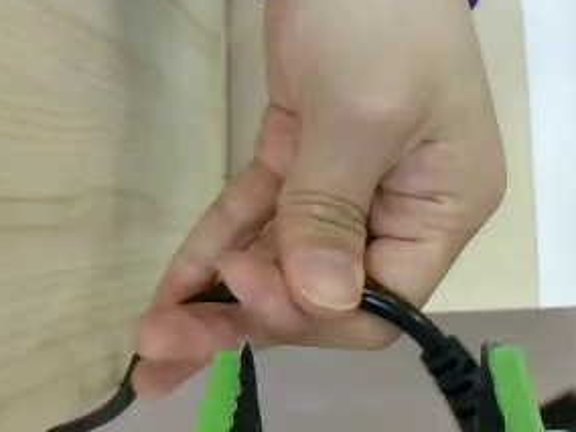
Measured from the camera, the farther of pixel [134, 74] and pixel [65, 53] is pixel [134, 74].
The real-world distance between pixel [558, 209] and pixel [512, 234] is approximately 1.1 in.
Pixel [376, 430] has a depth from the camera of 17.4 in.
The camera is separated from pixel [512, 234] by 14.9 in.
The distance between the lens and pixel [100, 240] is 9.0 in.
In camera coordinates, pixel [11, 414] has a depth of 6.5 in.
